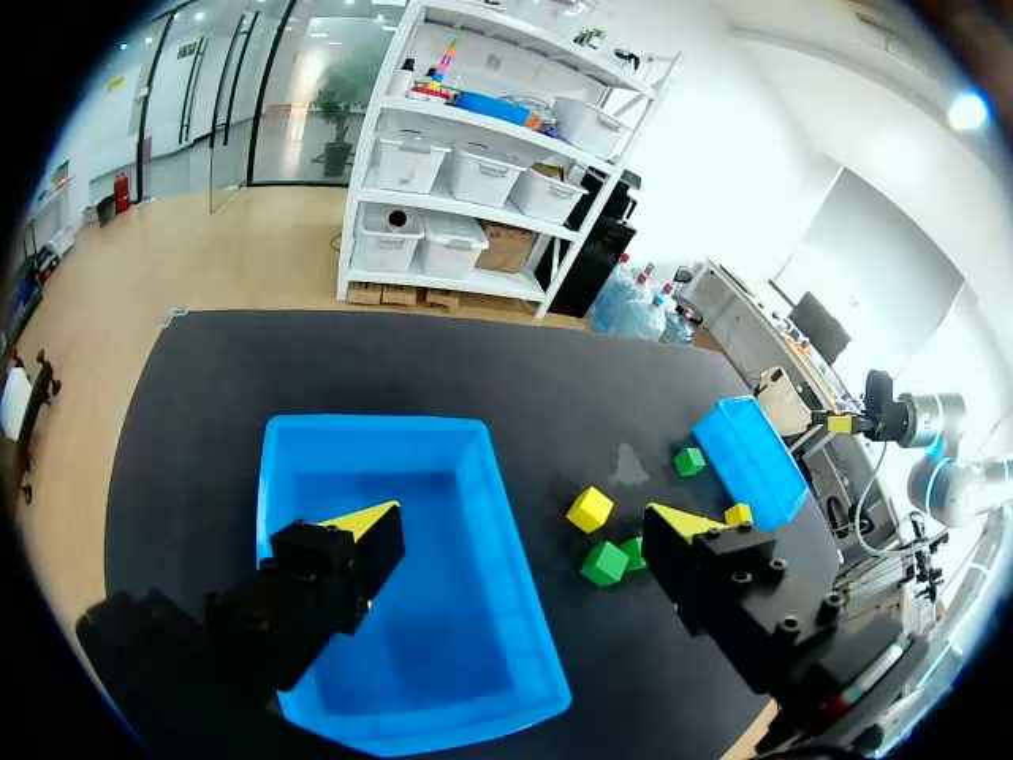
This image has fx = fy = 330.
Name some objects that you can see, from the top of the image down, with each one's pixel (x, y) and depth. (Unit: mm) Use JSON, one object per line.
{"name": "white plastic storage box", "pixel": [586, 127], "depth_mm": 1117}
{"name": "white plastic storage box", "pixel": [410, 160], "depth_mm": 1041}
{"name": "white plastic storage box", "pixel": [481, 174], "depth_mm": 1197}
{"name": "white plastic storage box", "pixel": [542, 197], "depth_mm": 1351}
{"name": "white plastic storage box", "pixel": [451, 246], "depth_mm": 1405}
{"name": "white plastic storage box", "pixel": [382, 247], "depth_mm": 1294}
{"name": "large plastic water bottle", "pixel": [621, 281], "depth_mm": 1849}
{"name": "large plastic water bottle", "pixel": [643, 319], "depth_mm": 1670}
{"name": "small blue bin", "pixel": [752, 461], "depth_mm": 397}
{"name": "green cube", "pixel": [690, 461], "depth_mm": 407}
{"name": "yellow cube", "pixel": [591, 510], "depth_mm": 295}
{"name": "yellow cube", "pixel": [739, 513], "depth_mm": 373}
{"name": "green cube", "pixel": [633, 547], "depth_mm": 292}
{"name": "green cube", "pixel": [605, 564], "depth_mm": 263}
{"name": "small blue bin", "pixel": [456, 648], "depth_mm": 192}

